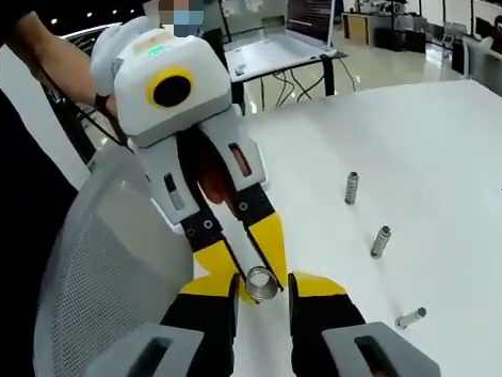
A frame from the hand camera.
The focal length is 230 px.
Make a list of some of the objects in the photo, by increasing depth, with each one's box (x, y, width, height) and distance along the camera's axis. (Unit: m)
white desk: [225, 34, 121, 79], 0.540 m
gray office chair: [412, 16, 16, 16], 3.231 m
gray office chair: [394, 15, 21, 16], 3.349 m

